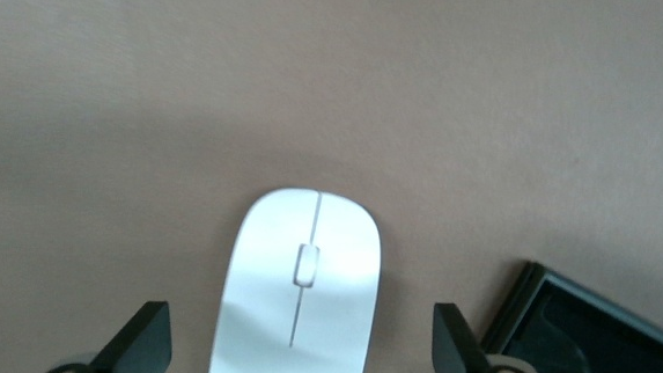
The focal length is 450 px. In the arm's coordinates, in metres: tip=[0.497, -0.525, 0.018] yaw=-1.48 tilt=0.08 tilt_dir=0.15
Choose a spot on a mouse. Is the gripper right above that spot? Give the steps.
Mouse: pixel (292, 339)
Where the gripper would land: (301, 334)
Offset right in the picture ~ -0.003 m
Offset up in the picture ~ -0.001 m
Picture right, in the arm's axes = (cos(yaw), sin(yaw)) = (cos(-1.48), sin(-1.48)) = (0.091, -0.996)
Picture up, in the arm's axes = (-sin(yaw), cos(yaw)) = (0.996, 0.091)
Move = offset right * picture right + offset up * picture up = -0.003 * (0.091, -0.996) + (-0.001) * (0.996, 0.091) = (-0.001, 0.003) m
Target = tip + move = (0.497, -0.525) + (-0.001, 0.003) = (0.496, -0.522) m
Distance to move = sqrt((-0.001)**2 + 0.003**2) = 0.003 m
Lined up (within 0.02 m)? 0.003 < 0.02, so yes
